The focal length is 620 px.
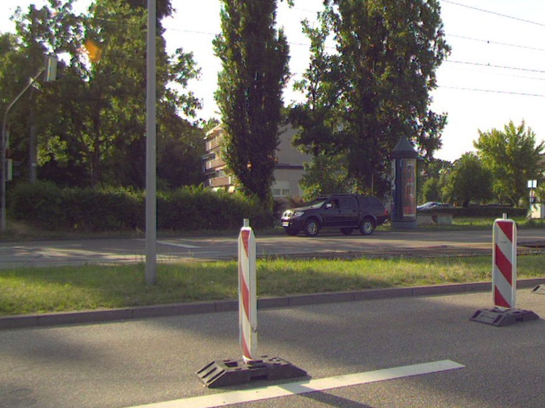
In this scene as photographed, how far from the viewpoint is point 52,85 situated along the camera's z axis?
26.6 meters

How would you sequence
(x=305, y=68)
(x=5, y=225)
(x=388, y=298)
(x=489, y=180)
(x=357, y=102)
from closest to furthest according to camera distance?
(x=388, y=298)
(x=5, y=225)
(x=305, y=68)
(x=357, y=102)
(x=489, y=180)

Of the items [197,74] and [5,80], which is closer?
[5,80]

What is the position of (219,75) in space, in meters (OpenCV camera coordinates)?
(-3.77, -9.06, 45.59)

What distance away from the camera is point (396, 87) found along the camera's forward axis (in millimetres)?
39466

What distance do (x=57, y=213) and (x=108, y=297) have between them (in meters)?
20.6

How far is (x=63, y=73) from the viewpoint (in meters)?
24.9

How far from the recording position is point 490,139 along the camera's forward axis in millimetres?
65123

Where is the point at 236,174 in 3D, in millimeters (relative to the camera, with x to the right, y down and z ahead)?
(-2479, -2109, 44817)

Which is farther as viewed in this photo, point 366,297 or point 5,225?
point 5,225

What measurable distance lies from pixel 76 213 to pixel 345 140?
744 inches

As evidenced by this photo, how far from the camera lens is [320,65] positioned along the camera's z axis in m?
40.7

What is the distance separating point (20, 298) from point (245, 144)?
37918 mm

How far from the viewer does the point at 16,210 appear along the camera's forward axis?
87.6 feet

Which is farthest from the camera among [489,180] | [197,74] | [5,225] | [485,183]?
[489,180]

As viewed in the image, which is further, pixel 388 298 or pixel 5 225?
pixel 5 225

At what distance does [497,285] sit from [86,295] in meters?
4.97

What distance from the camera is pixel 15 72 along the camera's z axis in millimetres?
24931

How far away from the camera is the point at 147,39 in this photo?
891 centimetres

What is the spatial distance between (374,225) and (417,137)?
49.9 feet

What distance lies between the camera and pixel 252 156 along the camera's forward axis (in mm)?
44152

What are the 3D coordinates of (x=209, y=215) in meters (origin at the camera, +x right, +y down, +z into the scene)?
(-2.97, 0.51, 30.37)

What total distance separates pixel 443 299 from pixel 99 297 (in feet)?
14.3
